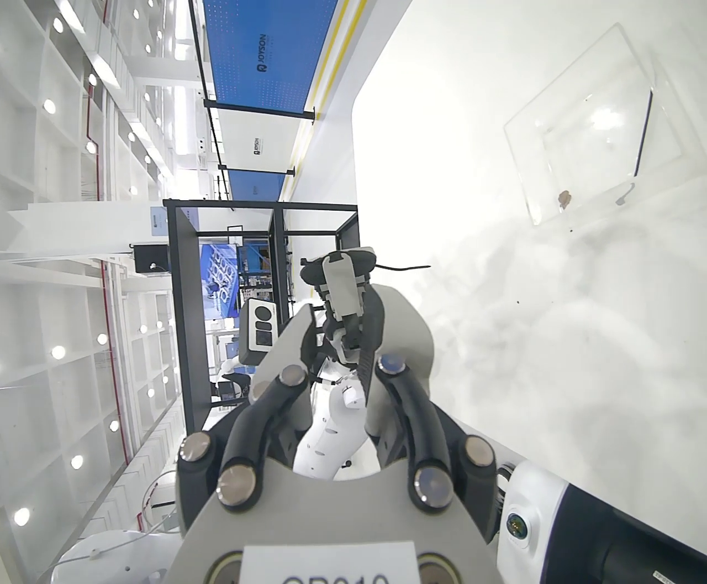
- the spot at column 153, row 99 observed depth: 4.13 metres
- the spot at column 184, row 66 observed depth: 3.53 metres
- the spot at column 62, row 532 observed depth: 2.50 metres
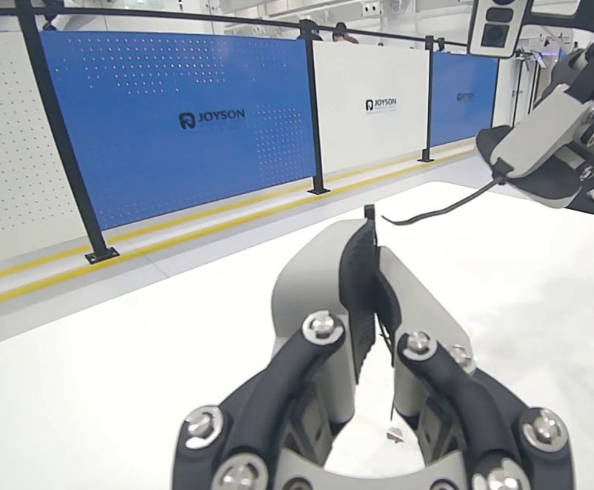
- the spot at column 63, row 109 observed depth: 1.70 metres
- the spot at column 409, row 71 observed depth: 2.90 metres
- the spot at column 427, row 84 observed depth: 3.07 metres
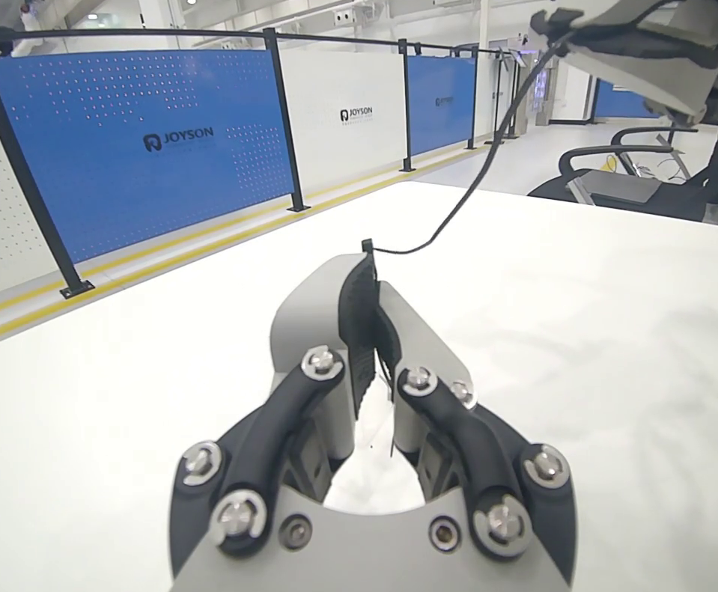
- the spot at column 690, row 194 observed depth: 0.97 metres
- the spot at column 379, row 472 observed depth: 0.21 metres
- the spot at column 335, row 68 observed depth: 2.44 metres
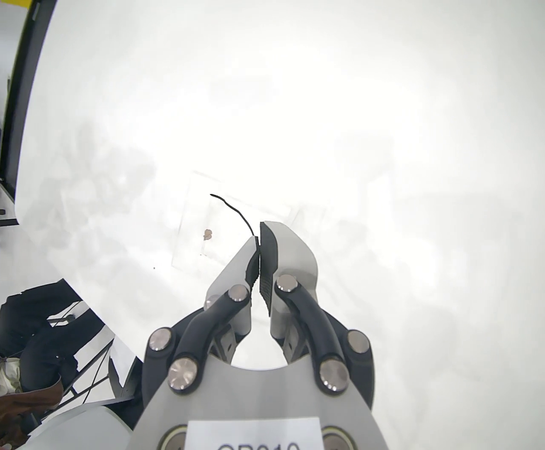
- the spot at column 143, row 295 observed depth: 0.28 metres
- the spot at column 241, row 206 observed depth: 0.21 metres
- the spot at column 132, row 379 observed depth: 0.67 metres
